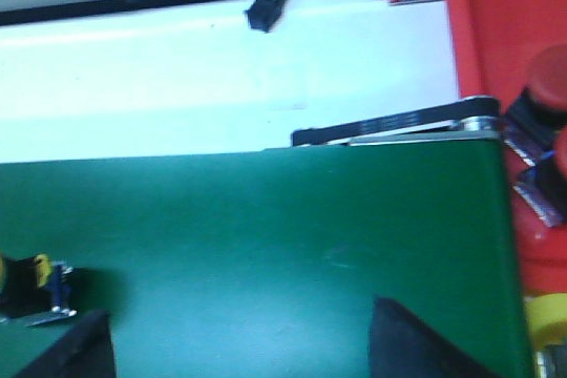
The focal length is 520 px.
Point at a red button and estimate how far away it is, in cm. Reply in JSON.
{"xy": [550, 74], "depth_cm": 27.0}
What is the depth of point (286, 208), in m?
0.29
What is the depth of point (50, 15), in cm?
47.6
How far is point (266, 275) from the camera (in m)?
0.28
